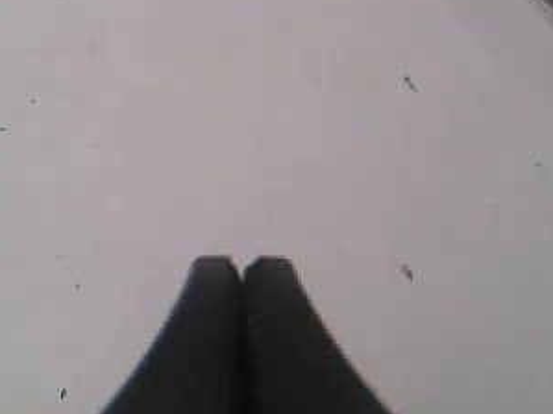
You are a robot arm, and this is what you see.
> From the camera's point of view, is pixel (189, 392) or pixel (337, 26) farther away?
pixel (337, 26)
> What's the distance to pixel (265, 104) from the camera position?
11.5 in
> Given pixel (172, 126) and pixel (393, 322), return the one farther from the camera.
pixel (172, 126)
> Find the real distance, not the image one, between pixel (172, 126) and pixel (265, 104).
1.2 in
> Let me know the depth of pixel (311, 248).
10.0 in
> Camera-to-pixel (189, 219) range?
10.3 in
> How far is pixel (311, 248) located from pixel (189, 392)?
6.7 in
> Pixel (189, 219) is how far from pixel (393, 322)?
2.5 in
